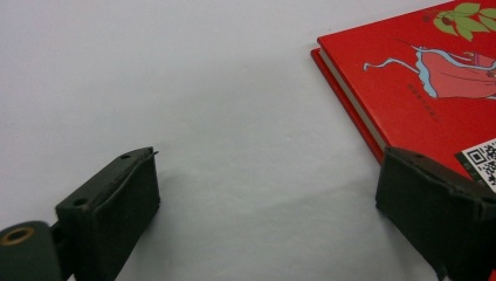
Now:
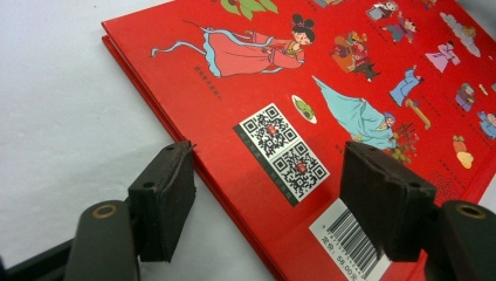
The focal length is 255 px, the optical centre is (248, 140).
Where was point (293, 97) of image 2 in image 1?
out of view
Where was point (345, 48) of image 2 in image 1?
out of view
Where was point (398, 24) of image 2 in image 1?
out of view
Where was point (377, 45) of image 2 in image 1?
out of view
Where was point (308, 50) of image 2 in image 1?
out of view
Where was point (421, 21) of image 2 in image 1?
out of view
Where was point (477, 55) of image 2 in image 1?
out of view
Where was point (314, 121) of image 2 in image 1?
out of view
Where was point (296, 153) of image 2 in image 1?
out of view
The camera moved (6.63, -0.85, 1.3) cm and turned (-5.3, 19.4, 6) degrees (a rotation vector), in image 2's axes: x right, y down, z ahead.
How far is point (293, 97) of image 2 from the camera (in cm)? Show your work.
Same point in image 1: out of view, so can't triangulate
Depth by eye ≈ 11.8 cm
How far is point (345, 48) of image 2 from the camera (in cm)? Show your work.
Same point in image 1: out of view, so can't triangulate
Depth by eye ≈ 14.9 cm
